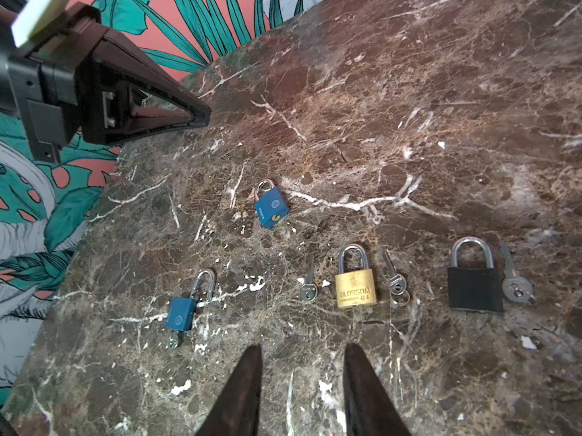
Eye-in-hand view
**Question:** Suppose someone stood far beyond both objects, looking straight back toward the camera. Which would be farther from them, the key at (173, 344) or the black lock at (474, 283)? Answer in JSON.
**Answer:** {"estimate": "the black lock"}

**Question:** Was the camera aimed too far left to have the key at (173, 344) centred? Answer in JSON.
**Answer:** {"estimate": "no"}

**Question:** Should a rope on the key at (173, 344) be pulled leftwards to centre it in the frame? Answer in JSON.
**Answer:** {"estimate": "no"}

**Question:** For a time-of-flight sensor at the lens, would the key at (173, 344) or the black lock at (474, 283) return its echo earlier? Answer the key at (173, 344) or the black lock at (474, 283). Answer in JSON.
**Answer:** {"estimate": "the black lock"}

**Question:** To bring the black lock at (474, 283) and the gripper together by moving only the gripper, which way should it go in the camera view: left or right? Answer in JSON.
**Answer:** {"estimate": "right"}

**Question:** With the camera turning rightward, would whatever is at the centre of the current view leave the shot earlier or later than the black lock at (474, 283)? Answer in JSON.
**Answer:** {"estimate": "earlier"}

